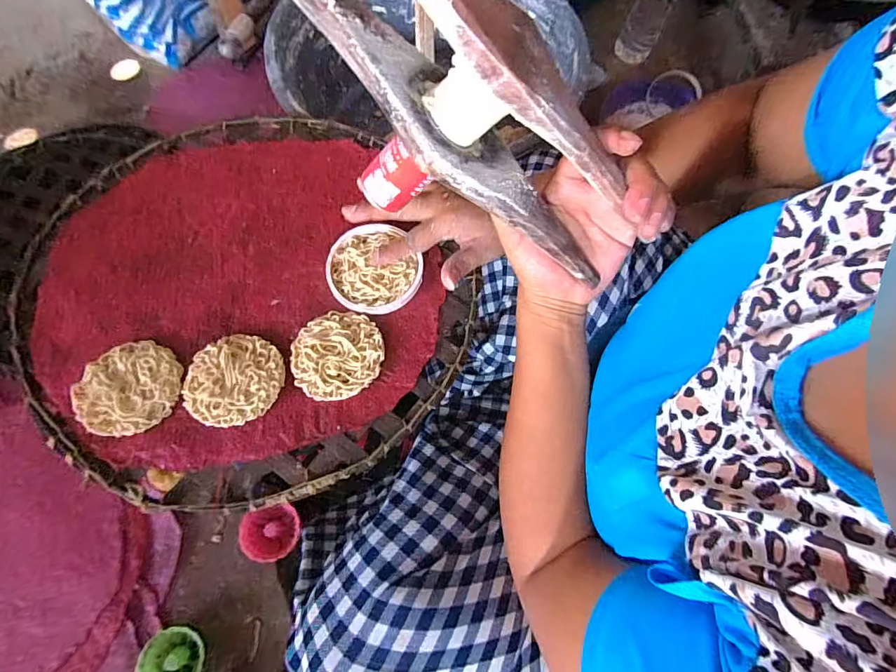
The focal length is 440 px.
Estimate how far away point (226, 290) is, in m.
0.380
